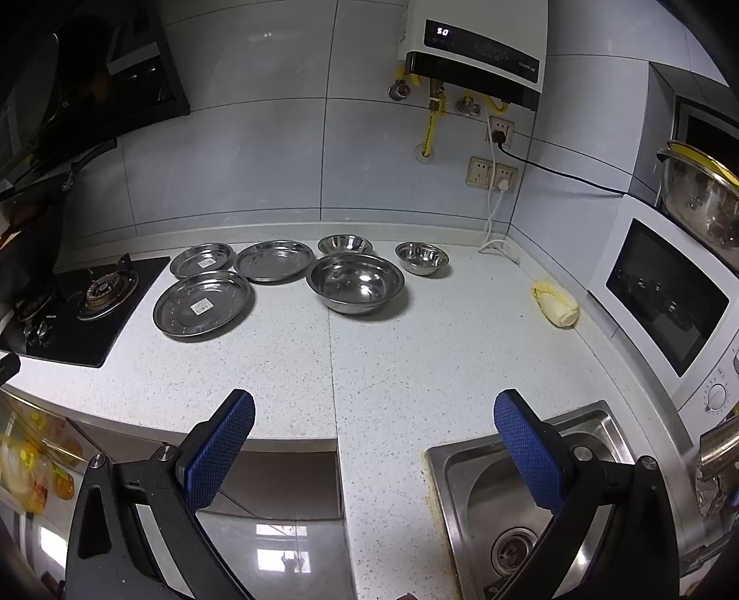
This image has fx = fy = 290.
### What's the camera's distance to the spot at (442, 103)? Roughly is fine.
Roughly 48 cm.

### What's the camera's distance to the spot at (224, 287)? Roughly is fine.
Roughly 50 cm.

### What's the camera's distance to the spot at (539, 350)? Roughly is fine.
Roughly 45 cm.

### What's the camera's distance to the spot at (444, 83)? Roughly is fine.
Roughly 47 cm.

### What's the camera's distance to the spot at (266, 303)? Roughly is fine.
Roughly 48 cm.

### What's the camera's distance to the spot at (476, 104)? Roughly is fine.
Roughly 49 cm.

